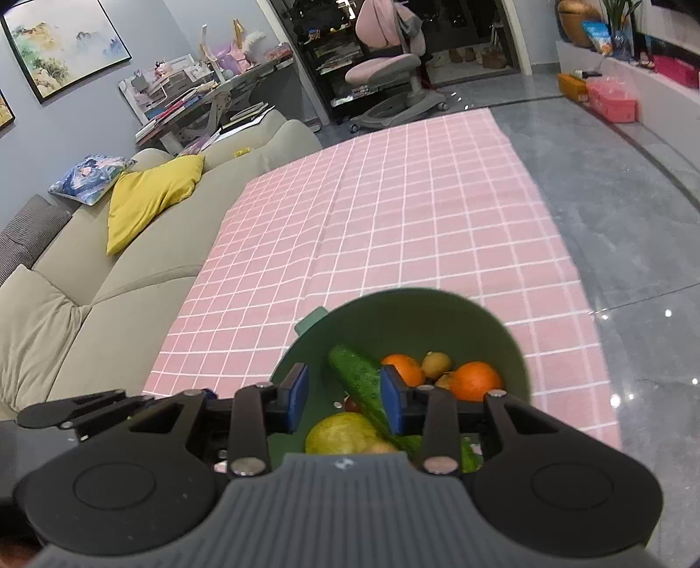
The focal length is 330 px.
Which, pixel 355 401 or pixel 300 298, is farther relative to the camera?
pixel 300 298

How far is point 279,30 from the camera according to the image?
182.4 centimetres

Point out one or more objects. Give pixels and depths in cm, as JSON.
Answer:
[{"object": "sofa", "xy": [88, 284], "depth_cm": 91.0}]

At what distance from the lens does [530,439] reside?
0.198 ft

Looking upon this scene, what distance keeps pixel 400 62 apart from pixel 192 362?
1857 millimetres

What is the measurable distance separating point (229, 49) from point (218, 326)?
97.89 inches

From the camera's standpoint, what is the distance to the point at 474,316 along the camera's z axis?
9.07 inches

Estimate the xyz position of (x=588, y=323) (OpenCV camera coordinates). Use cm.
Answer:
(23.1, 2.8, 25.0)

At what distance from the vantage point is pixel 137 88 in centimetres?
137.4

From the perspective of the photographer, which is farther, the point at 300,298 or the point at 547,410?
the point at 300,298

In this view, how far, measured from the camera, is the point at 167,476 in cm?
4.8

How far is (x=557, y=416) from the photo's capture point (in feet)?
0.70

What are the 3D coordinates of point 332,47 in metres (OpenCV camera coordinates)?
(-0.109, -1.851, 1.941)

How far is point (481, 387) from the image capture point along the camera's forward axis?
0.697ft

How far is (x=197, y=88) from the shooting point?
1.26 m

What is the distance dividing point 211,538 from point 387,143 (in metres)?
0.76

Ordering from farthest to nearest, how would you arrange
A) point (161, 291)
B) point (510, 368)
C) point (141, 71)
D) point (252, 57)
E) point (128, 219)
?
point (252, 57) → point (141, 71) → point (128, 219) → point (161, 291) → point (510, 368)

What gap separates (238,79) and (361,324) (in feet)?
5.21
